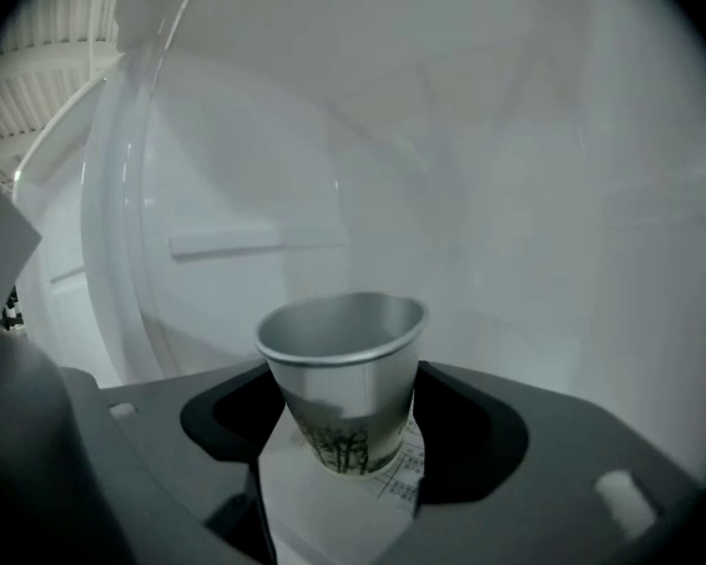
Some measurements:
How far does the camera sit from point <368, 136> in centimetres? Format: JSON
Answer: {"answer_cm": 14.2}
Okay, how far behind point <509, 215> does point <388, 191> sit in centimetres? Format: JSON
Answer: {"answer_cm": 4.4}
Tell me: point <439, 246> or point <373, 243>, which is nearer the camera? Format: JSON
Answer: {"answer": "point <439, 246>"}
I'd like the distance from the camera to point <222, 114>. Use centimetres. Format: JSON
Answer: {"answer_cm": 9.1}
